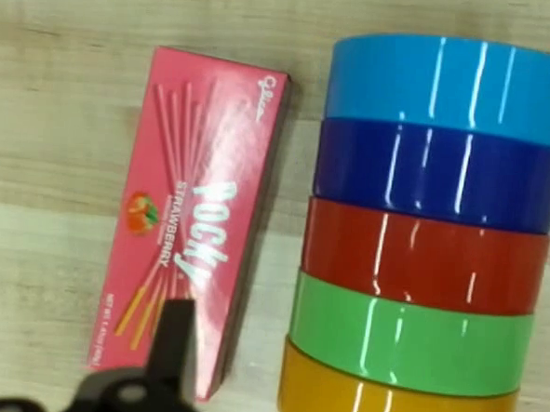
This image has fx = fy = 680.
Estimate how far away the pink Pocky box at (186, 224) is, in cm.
30.3
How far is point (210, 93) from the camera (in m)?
0.292
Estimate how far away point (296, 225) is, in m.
0.320
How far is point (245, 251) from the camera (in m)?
0.298
